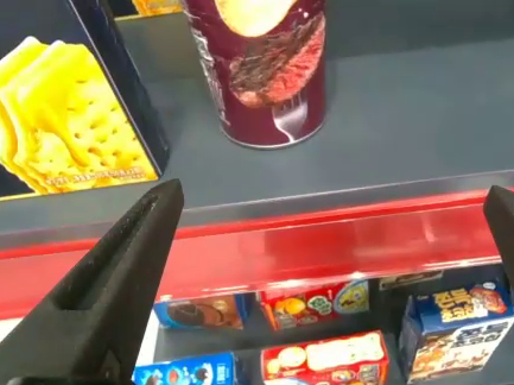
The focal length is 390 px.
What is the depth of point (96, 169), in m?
0.195
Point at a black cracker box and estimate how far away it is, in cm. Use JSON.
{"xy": [42, 107], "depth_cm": 16.9}
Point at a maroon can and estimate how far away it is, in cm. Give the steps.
Location: (267, 71)
Opposite edges: (205, 74), (323, 74)
Size in pixels = 323 - 205 = 118 px
Actual size ≈ 5.9 cm
Distance = focal length × actual size / size in pixels = 390 × 5.9 / 118 = 19.5 cm
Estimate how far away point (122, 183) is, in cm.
20.3
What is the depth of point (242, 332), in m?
0.531
